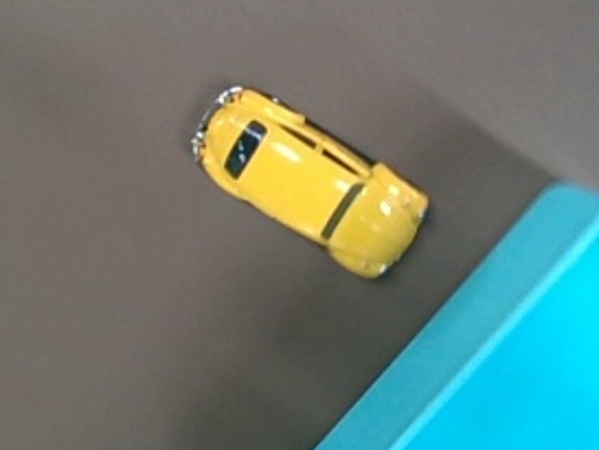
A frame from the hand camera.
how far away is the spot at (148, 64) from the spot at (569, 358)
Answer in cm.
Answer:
24.7 centimeters
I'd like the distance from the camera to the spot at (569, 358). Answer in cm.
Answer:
41.9 centimeters
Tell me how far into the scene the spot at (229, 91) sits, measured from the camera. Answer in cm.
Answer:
39.1 centimeters
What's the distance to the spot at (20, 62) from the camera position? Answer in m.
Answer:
0.395 meters
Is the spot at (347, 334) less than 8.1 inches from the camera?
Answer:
no
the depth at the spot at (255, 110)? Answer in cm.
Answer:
37.7 centimeters
